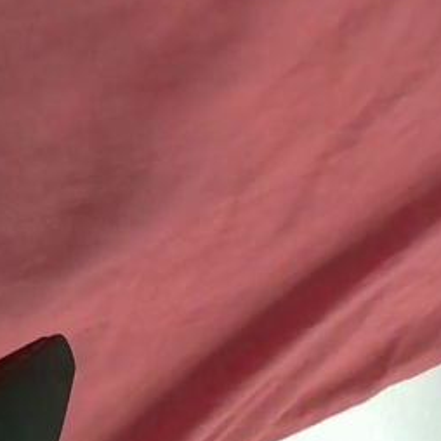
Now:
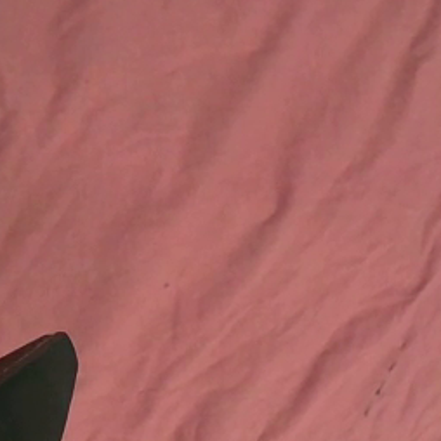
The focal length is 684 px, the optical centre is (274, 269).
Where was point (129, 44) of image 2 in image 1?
out of view
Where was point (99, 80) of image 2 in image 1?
out of view
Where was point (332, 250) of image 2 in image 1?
out of view
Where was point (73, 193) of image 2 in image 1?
out of view
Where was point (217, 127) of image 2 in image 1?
out of view
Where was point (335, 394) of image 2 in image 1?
out of view
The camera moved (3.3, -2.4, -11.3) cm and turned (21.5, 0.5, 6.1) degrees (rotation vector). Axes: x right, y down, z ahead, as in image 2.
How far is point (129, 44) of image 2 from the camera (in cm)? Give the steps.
In image 1: out of view, so can't triangulate
Estimated depth ≈ 26.6 cm
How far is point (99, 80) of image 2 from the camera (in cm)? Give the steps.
In image 1: out of view, so can't triangulate
Estimated depth ≈ 26.1 cm
